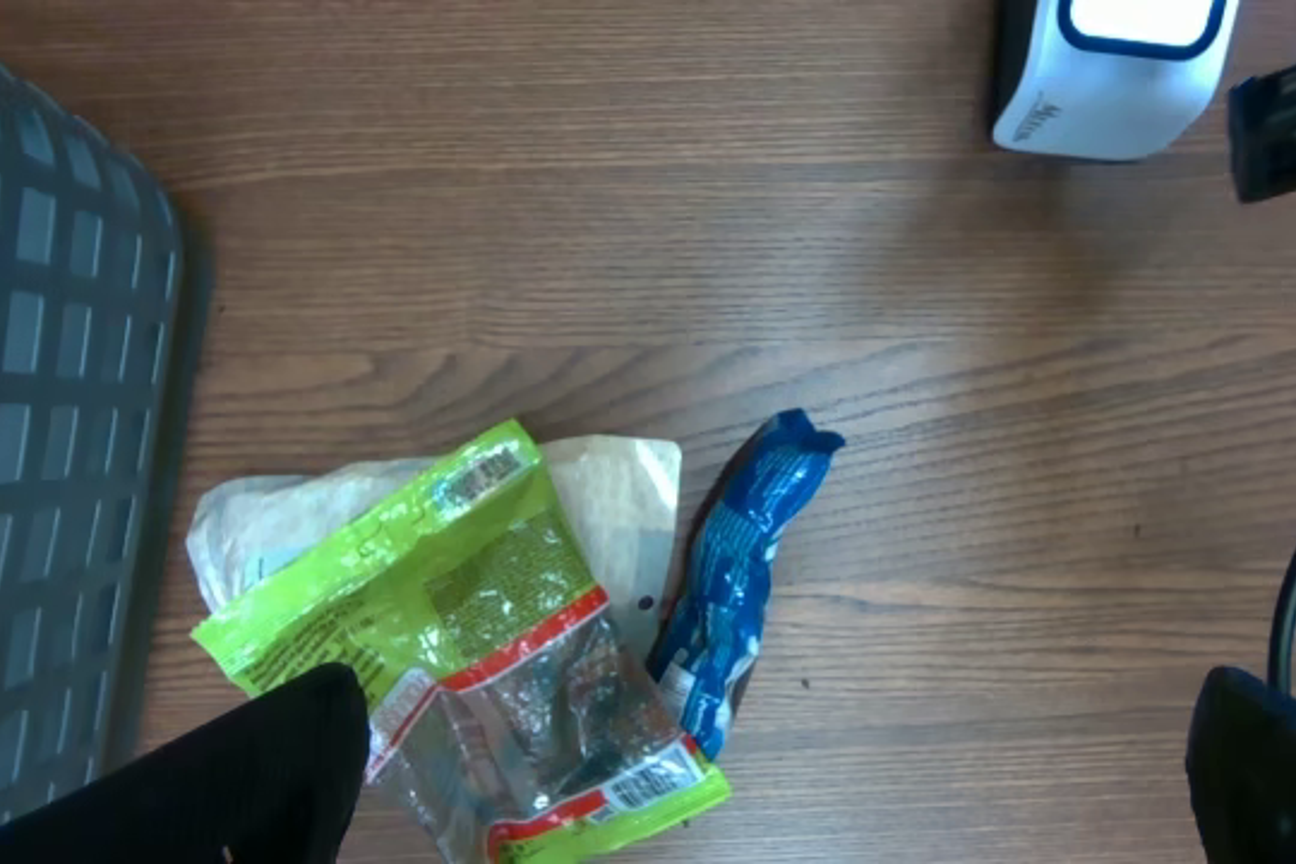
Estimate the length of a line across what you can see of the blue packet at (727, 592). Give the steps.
Physical span ~ 15.2 cm
Edges: (677, 719), (799, 412)
Apparent span = sqrt((799 - 677)**2 + (719 - 412)**2) = 330 px
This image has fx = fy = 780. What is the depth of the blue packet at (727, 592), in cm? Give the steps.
Distance from the camera = focal length * physical span / apparent span = 780 * 15.2 / 330 = 35.9 cm
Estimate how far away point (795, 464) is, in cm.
34.1
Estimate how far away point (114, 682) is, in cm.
32.8
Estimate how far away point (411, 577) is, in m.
0.311
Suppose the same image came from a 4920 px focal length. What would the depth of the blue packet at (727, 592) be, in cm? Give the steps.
Distance from the camera = focal length * physical span / apparent span = 4920 * 15.2 / 330 = 226.6 cm
